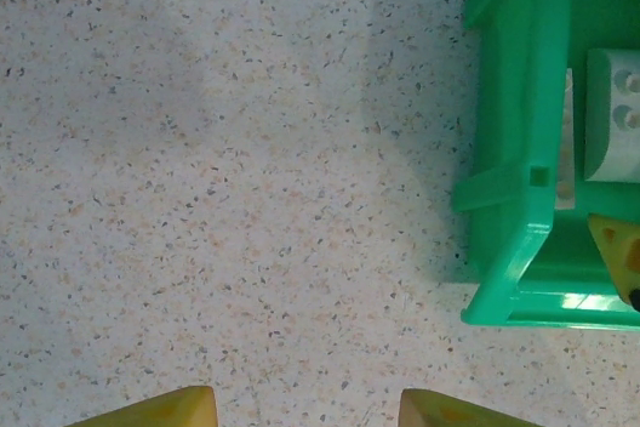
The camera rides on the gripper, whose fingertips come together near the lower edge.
Does the green container at (544, 7) lie on the left-hand or right-hand side of the gripper?
=> right
From the gripper's perspective, how far above or below its aim is the white lego at (633, 86) in centimeters?
=> 3.9 centimetres up
If the end effector travels 6 centimetres straight along where it's pointed, does it stop short of the green container at (544, 7)? Return a boolean.
=> true
What forward advance puts the fingertips level with the white lego at (633, 86) in centimeters?
=> 15.3 centimetres
